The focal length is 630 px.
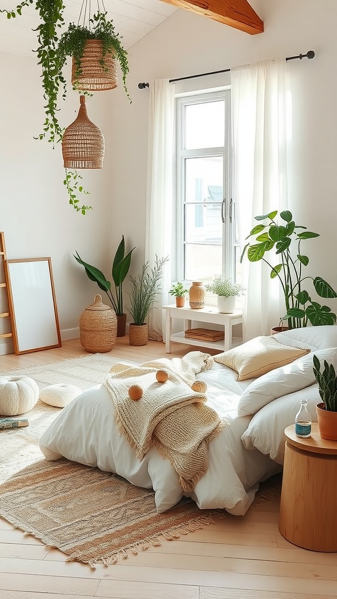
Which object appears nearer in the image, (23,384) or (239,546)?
(239,546)

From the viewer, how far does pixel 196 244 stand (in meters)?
6.18

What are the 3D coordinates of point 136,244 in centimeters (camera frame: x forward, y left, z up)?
(661, 34, 58)

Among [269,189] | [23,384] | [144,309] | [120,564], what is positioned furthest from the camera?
[144,309]

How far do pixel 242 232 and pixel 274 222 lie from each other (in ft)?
2.04

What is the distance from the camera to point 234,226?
575 cm

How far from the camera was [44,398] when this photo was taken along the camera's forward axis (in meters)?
4.33

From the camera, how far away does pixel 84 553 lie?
2.44 metres

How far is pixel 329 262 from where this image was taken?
499 cm

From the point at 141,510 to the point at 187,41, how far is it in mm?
4565

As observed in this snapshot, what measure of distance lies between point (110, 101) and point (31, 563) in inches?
209

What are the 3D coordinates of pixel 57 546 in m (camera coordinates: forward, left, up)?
(2.50, 0.44, -0.98)

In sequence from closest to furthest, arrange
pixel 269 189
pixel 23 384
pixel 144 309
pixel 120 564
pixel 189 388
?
pixel 120 564 < pixel 189 388 < pixel 23 384 < pixel 269 189 < pixel 144 309

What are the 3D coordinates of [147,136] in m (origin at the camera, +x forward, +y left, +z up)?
(6.34, 0.21, 1.65)

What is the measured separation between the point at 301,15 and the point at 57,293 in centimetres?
337

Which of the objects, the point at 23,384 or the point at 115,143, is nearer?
the point at 23,384

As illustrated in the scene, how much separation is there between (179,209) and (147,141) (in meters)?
0.78

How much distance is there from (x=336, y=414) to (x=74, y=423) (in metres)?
1.37

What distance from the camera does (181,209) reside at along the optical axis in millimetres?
6230

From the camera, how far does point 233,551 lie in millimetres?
2467

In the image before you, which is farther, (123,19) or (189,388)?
(123,19)

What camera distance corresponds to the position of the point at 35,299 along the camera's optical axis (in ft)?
19.7

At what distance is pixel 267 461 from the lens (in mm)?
3000
